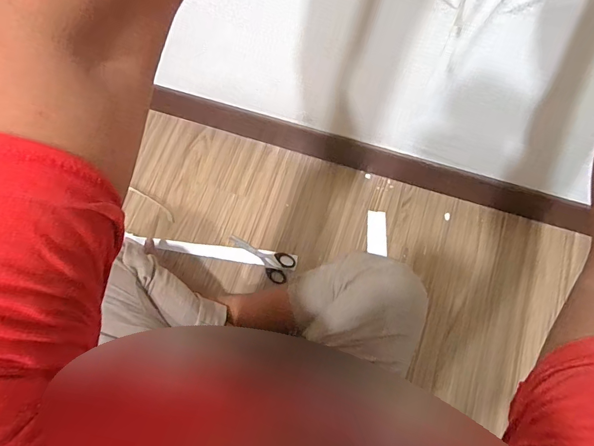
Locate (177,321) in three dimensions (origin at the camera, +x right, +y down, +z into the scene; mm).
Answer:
(-193, 159, 622)

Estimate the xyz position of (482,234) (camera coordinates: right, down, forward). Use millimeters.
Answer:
(397, 26, 825)

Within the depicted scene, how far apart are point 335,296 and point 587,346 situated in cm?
40.8

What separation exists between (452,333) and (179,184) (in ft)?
2.186

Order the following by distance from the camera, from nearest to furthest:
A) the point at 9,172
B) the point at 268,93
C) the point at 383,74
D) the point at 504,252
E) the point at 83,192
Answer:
the point at 9,172
the point at 83,192
the point at 383,74
the point at 268,93
the point at 504,252

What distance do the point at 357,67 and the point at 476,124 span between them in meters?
0.213

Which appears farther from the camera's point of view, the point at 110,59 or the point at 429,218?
the point at 429,218

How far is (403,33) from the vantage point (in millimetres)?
516

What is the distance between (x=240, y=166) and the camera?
2.935 ft

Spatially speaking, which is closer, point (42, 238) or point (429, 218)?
point (42, 238)

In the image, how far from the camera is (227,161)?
2.950ft

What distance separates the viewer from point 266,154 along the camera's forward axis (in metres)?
0.904

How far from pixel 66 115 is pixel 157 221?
716mm

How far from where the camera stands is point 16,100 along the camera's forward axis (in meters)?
0.152

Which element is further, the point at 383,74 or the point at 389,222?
the point at 389,222

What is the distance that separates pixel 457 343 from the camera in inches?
29.90

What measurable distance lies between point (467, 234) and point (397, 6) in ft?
1.686

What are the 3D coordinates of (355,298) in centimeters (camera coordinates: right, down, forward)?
(9.3, 11.9, 60.7)

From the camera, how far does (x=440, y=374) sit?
742 mm

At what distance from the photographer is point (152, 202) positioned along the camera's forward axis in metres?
0.863

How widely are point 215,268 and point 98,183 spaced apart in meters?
0.653

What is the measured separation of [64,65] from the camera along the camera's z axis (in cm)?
16.2

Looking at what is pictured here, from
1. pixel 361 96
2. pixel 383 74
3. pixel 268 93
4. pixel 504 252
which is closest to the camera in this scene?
pixel 383 74
